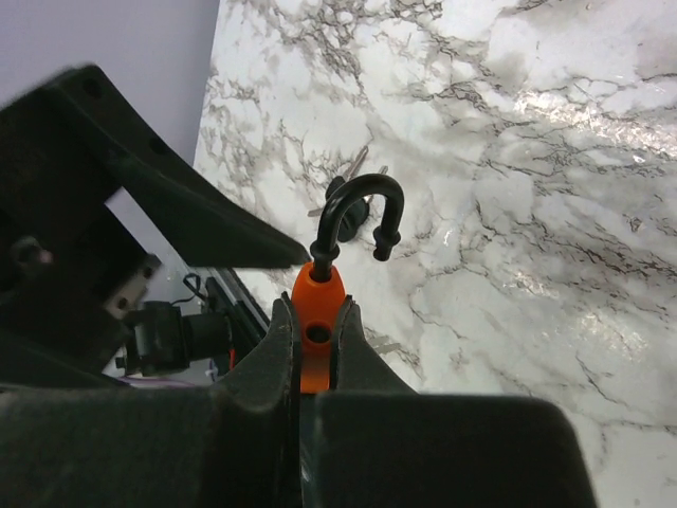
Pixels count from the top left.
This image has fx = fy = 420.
**Question:** I'd like to know the distance between the spot at (62, 253) and the spot at (285, 79). Give it in inches. A rough figure will do.
**Answer:** 14 inches.

**Question:** How far is the spot at (285, 79) from where the picture was taken (inches)? A rough figure will do.
**Answer:** 18 inches.

**Question:** dist the spot at (599, 394) to the spot at (368, 157) (inches)? A rough figure will do.
**Answer:** 9 inches.

**Question:** For the log: distance between the spot at (544, 223) and the spot at (241, 267) (inches)? A rough figure will do.
**Answer:** 7 inches.

